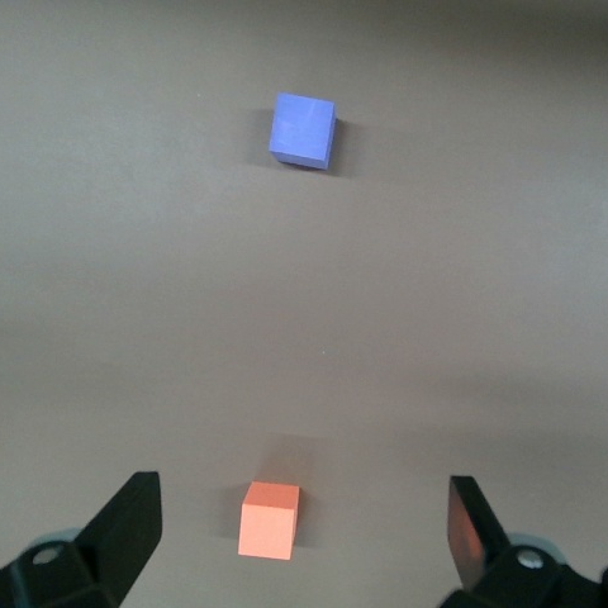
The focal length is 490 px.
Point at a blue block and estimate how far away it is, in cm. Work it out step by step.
Pixel: (303, 129)
Edges: (297, 163), (308, 97)
Apparent span = sqrt((308 - 297)**2 + (163 - 97)**2) = 67 px
Physical span ~ 6.8 cm
Distance from the camera = focal length * physical span / apparent span = 490 * 6.8 / 67 = 49.7 cm
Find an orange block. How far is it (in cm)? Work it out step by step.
Pixel: (271, 503)
Edges: (241, 517), (295, 523)
Apparent span = sqrt((295 - 241)**2 + (523 - 517)**2) = 54 px
Physical span ~ 6.3 cm
Distance from the camera = focal length * physical span / apparent span = 490 * 6.3 / 54 = 57.2 cm
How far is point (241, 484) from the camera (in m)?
0.619
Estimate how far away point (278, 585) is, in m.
0.636
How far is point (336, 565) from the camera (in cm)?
63.1
